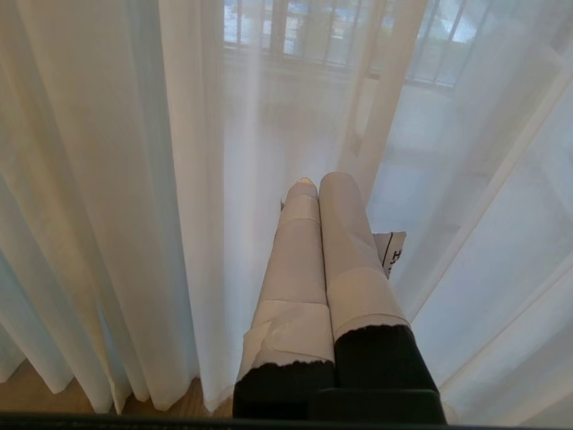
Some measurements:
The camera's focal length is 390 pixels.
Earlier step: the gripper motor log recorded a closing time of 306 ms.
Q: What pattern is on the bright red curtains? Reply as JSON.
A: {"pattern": null, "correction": "The curtains are whitish and plain, not bright red."}
Q: What's the camera's distance to pixel (455, 163)?
A: 49 cm
Q: Quick sanity check: pixel (493, 18) more than 20 cm out from the camera?
A: Yes
Q: the sheer curtain at (82, 178) further from lens than pixel (527, 267)
A: No
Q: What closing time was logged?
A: 306 ms
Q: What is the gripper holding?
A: Nothing is clearly held, though a small pale piece with dark marks shows beside the right finger.
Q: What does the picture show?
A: A gripper with two pale-wrapped fingers points toward long, light curtains hanging in front of a window, with a bit of wooden floor below.
